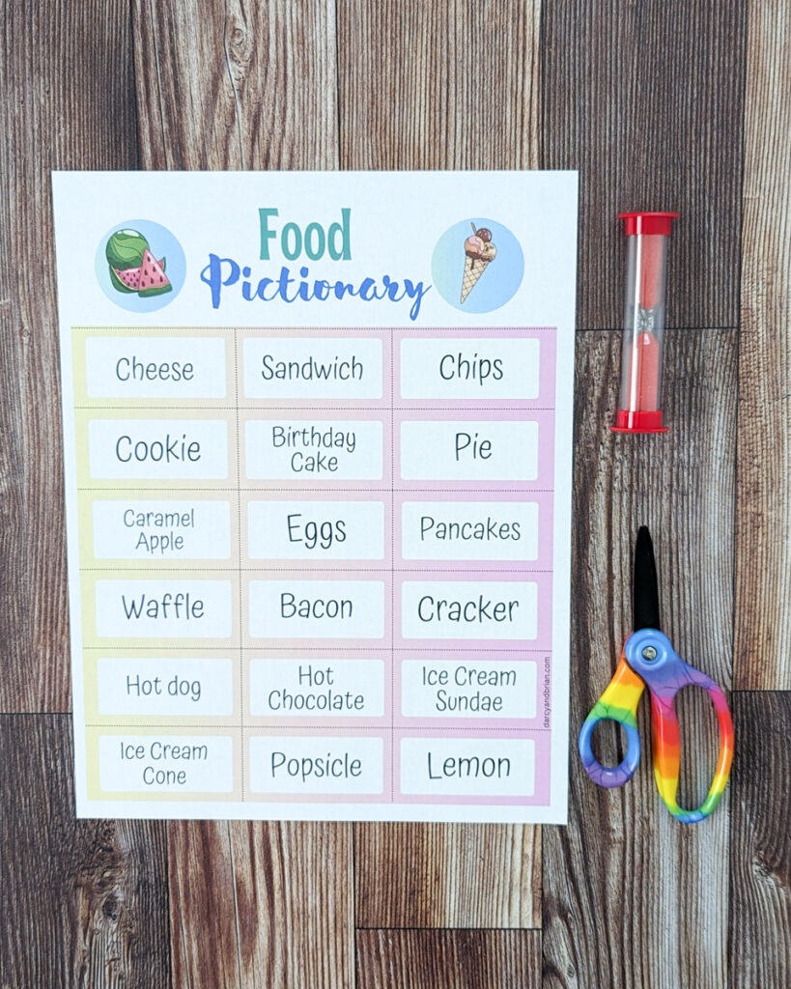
Distance of the pictionary word card from the lens?
A) 30.8cm
B) 158.9cm
C) 91.9cm
D) 53.2cm
D) 53.2cm
Quick one: depth of the scissors?
A) 51.7cm
B) 34.7cm
A) 51.7cm
please estimate depth for the red plastic timer cap at (648, 222)
A) 203.2cm
B) 50.2cm
C) 101.0cm
B) 50.2cm
Say the depth of point (522, 843).
A) 30.6cm
B) 53.9cm
C) 94.9cm
B) 53.9cm
Along the viewing direction, how far away is point (231, 90)?
A) 17.4cm
B) 30.0cm
C) 51.7cm
D) 10.1cm
C) 51.7cm
What distance is point (608, 113) from the camera at?
A) 34.7cm
B) 51.2cm
C) 75.5cm
B) 51.2cm
How far is point (125, 637) from where the picture was taken?
A) 108.8cm
B) 219.9cm
C) 53.9cm
C) 53.9cm
